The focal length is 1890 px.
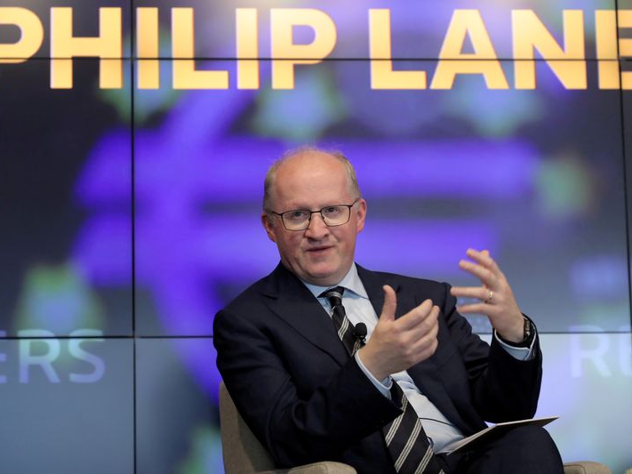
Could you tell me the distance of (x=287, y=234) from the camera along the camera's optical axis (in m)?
5.92

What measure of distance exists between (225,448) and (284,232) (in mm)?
699

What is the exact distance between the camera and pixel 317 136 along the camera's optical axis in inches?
307

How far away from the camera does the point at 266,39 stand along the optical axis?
7859mm

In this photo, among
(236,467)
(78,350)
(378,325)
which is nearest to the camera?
(378,325)

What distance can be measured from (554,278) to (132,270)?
176 cm

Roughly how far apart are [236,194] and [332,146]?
44cm

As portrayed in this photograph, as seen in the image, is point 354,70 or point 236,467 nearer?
point 236,467

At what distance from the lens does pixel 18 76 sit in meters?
7.72

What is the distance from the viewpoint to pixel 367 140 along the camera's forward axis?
785cm

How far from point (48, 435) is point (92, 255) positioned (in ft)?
2.40

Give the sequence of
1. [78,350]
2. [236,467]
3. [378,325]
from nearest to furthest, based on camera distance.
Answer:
[378,325], [236,467], [78,350]

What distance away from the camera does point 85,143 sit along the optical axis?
7.66 m

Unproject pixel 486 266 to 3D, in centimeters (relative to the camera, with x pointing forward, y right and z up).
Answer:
(505, 46, -8)

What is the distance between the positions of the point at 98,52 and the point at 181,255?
91cm

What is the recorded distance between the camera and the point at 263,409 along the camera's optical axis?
5.32 meters

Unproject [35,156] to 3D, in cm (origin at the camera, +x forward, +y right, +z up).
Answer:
(765, -114, 33)

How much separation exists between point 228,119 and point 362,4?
770mm

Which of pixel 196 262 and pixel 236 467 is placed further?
pixel 196 262

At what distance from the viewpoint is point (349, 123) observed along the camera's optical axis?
25.7 feet

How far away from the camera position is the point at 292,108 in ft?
25.6

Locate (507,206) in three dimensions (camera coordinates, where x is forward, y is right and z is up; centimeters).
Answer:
(789, 80, 13)
